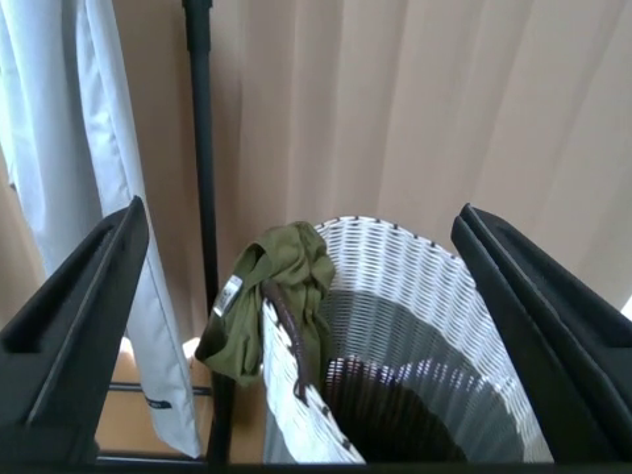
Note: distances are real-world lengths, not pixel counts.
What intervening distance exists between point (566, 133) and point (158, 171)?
2.178ft

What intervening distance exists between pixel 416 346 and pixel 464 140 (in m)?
0.360

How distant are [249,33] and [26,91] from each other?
34.1 cm

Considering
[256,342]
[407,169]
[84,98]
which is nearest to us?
[84,98]

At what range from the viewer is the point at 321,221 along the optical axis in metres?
0.768

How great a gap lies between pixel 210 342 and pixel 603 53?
0.685m

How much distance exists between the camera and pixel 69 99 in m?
0.346

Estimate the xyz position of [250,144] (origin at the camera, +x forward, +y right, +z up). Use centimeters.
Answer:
(68.8, -10.7, 15.1)

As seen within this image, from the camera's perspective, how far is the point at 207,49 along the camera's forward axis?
0.459 m

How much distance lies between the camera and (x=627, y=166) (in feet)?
2.450

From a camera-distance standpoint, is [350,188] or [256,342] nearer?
[256,342]

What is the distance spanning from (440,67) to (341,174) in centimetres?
21.2

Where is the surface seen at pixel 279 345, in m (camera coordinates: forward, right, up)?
(0.467, -0.040, -0.120)

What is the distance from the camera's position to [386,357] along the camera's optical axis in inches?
32.82

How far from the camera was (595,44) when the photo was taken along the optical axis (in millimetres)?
631

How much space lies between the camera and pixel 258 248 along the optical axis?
499mm

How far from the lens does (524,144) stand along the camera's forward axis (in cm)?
70.8

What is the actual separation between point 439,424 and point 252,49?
688 mm

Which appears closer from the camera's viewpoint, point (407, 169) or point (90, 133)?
point (90, 133)

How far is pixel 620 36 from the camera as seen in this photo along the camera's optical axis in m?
0.627

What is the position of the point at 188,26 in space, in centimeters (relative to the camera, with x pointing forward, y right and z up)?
(44.3, -13.6, 22.5)

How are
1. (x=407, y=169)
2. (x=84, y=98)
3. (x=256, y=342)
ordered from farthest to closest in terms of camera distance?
(x=407, y=169) > (x=256, y=342) > (x=84, y=98)

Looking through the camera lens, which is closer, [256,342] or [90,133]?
[90,133]
